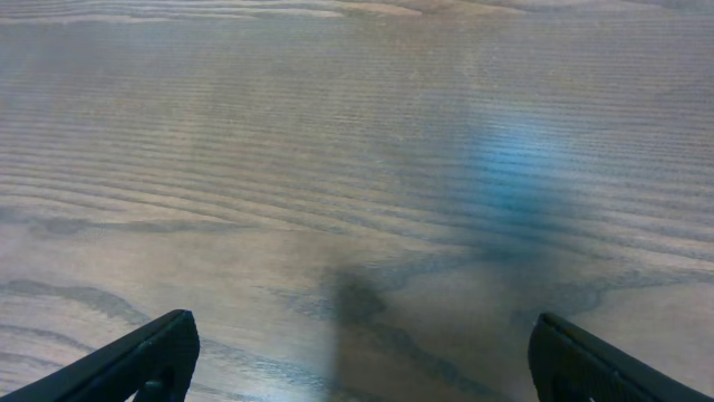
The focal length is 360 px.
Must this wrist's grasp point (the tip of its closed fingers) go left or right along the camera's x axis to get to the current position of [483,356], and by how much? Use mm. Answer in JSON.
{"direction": "right", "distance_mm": 58}

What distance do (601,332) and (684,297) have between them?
1.64 inches

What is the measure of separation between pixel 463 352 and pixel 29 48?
448 mm

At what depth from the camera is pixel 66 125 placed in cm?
28.1

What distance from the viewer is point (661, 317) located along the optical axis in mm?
163

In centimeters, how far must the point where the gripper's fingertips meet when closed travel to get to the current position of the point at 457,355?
9.6

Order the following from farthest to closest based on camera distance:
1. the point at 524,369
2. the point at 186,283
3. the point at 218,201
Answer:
the point at 218,201, the point at 186,283, the point at 524,369

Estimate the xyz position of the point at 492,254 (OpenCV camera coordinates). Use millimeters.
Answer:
(69, 27, 187)

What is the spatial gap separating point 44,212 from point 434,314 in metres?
0.267

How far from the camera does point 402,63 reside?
0.254m

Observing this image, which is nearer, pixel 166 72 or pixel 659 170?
pixel 659 170

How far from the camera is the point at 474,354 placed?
6.62 inches

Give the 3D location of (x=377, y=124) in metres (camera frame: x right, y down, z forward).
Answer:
(0.012, -0.050, 0.234)

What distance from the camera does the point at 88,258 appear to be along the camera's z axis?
0.224 metres

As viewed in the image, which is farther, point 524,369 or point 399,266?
point 399,266

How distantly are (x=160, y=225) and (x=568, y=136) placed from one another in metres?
0.253

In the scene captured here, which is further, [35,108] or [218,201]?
[35,108]

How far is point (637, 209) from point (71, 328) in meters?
0.317

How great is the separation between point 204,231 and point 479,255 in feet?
0.524

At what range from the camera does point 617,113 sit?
21.1 centimetres

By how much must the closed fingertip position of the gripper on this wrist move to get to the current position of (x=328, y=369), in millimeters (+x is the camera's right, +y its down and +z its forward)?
(-14, 48, 80)

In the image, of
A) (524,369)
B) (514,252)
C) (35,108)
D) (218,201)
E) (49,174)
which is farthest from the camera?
(35,108)

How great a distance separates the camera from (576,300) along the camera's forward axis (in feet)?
0.561

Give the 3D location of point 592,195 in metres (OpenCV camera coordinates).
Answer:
(0.124, -0.003, 0.192)

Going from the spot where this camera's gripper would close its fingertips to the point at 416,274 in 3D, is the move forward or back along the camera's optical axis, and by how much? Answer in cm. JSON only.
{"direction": "forward", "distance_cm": 9.3}

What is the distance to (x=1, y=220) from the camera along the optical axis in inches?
9.80

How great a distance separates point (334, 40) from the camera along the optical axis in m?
0.274
